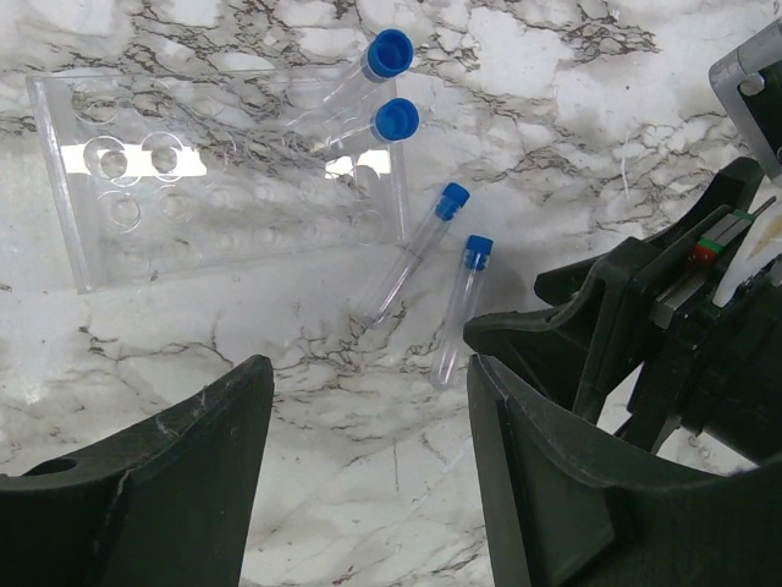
Prompt: If you pan a magnifier upward starting at the photo's bottom edge, which of the blue cap at (391, 51) or the tube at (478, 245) does it pass over first?
Response: the tube

Prompt: Suppose the lens is sharp at the distance of the tube. Is the blue cap at (391, 51) blurry from being behind the focus or in front of the focus?
Response: in front of the focus

Prompt: Suppose the lens is sharp at the distance of the blue cap at (391, 51). Is the tube blurry from being behind the focus or in front of the focus?
Response: behind the focus

Prompt: Plotting raw top-origin pixel (x, y) centers on a standard y-up chart, which point sits nearer the chart's top, the blue cap at (391, 51) or the tube?
Response: the tube

